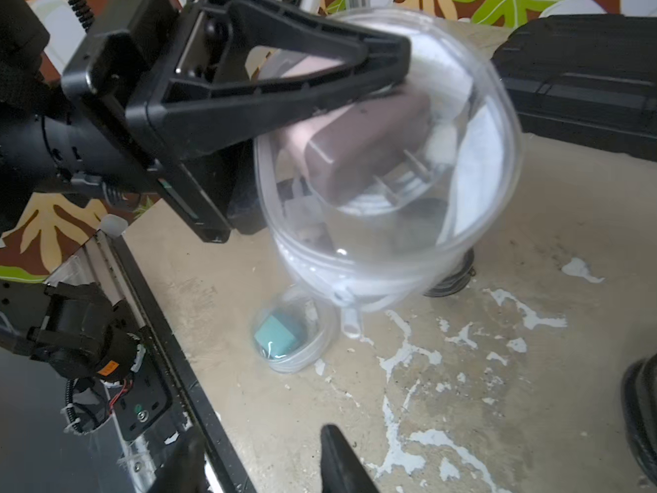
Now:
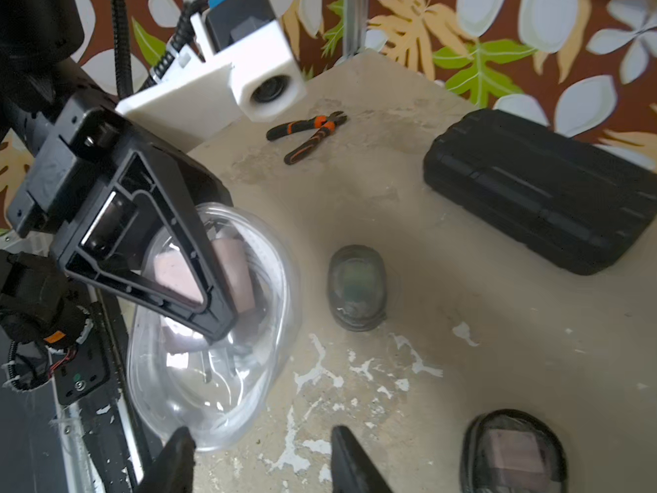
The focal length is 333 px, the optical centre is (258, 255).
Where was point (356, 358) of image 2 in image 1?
[450, 327]
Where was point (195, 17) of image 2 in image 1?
moved
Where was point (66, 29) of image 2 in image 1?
moved
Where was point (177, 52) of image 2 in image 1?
moved
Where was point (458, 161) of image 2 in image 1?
[518, 80]
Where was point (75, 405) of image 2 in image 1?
[140, 438]
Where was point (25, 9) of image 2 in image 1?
moved
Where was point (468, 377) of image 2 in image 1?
[602, 320]
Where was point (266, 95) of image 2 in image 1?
moved
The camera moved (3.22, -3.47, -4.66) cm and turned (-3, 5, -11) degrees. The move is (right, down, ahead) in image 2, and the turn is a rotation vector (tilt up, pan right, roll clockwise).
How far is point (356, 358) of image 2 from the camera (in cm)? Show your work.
Same point in image 1: (450, 327)
Lens distortion: small, but non-square pixels can throw off triangulation
Estimated depth ≈ 41.4 cm
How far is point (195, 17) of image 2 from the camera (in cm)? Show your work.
Same point in image 1: it moved, so can't triangulate
Estimated depth ≈ 15.5 cm
